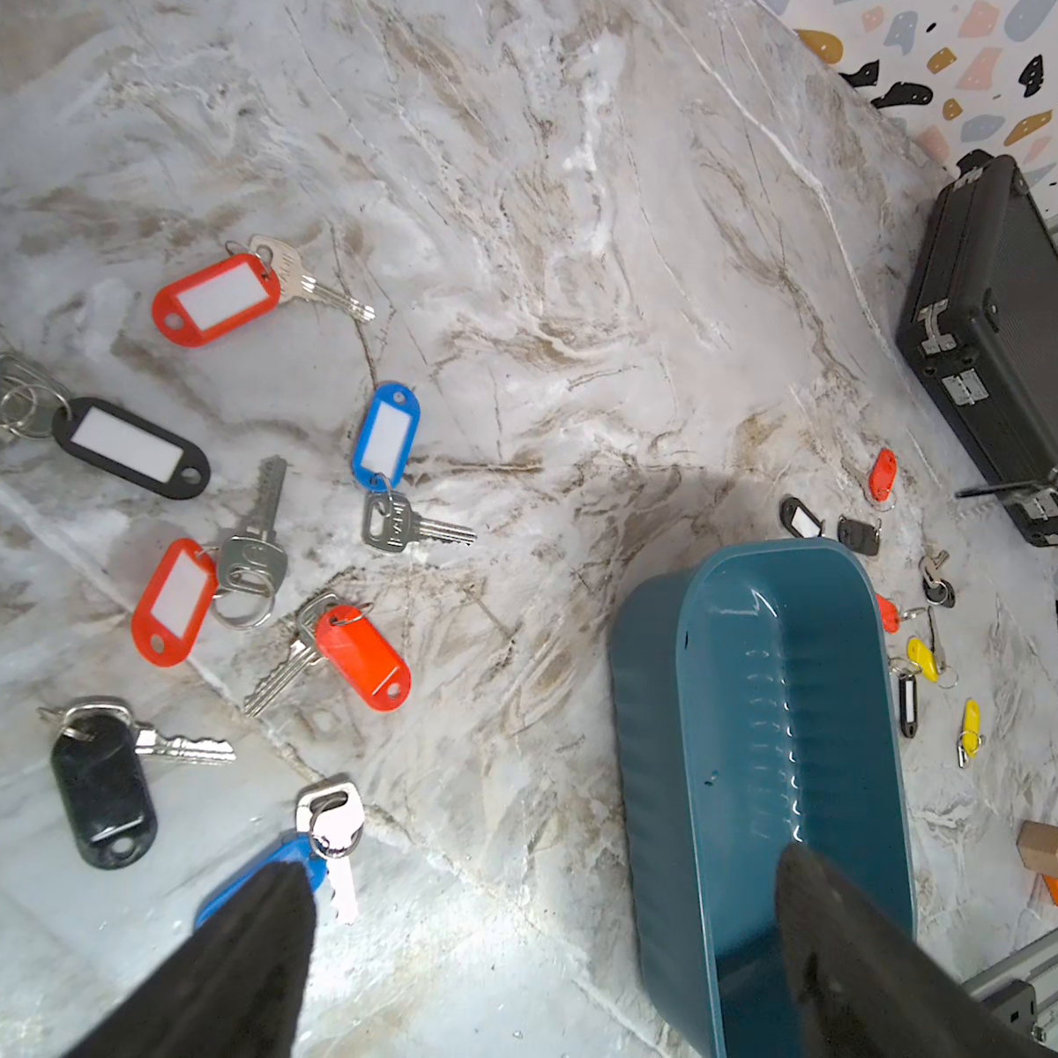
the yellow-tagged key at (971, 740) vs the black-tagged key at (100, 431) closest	black-tagged key
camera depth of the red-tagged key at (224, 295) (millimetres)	230
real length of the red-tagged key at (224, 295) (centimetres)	4.7
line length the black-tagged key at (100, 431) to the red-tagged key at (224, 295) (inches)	2.6
